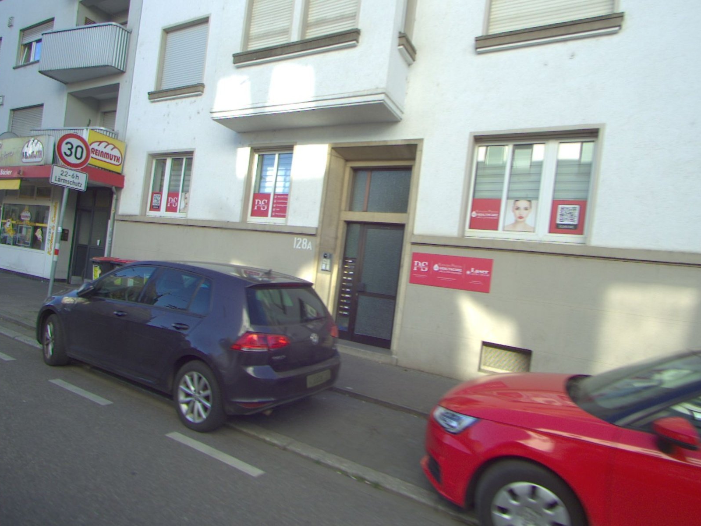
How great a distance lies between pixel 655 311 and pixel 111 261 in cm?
1086

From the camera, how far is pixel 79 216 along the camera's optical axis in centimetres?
1322

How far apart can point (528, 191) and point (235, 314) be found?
5.31 m

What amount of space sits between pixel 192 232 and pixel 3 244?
9.95 meters

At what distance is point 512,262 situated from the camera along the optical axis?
6638mm

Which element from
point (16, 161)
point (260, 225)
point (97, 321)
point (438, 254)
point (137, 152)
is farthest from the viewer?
point (16, 161)

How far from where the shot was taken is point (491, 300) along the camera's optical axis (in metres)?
6.72

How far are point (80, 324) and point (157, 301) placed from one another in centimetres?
113

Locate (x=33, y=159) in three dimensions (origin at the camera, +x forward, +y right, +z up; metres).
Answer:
(11.55, -8.80, 2.76)

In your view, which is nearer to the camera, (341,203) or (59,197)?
(341,203)

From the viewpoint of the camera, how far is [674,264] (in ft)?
18.8

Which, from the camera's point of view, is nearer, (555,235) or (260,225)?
(555,235)

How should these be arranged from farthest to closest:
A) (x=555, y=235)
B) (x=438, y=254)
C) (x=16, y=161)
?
(x=16, y=161), (x=438, y=254), (x=555, y=235)

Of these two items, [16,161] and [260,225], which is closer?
[260,225]

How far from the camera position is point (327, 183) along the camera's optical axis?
8257mm

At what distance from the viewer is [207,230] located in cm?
966

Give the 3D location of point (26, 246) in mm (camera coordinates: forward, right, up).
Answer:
(13820, -10782, 523)

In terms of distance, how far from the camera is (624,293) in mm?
5961

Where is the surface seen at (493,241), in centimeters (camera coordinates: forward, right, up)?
(703, 226, 33)

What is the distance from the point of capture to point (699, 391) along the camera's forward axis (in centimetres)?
243

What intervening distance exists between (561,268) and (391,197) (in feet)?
10.6

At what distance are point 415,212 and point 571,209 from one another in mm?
2301

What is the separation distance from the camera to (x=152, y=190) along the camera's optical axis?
11.1m
